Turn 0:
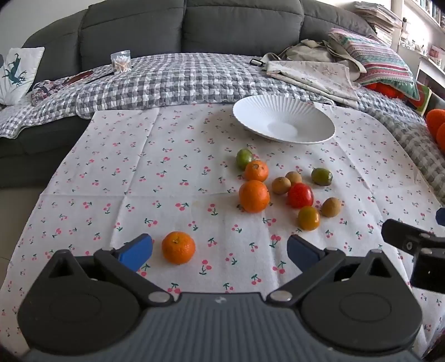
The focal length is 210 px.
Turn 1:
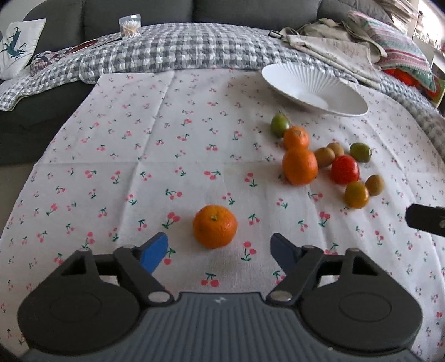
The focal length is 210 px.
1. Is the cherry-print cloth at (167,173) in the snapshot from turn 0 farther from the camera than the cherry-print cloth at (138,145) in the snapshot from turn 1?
Yes
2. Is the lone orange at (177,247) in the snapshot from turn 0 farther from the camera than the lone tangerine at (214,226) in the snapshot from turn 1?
Yes
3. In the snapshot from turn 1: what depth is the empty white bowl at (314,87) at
36.8 cm
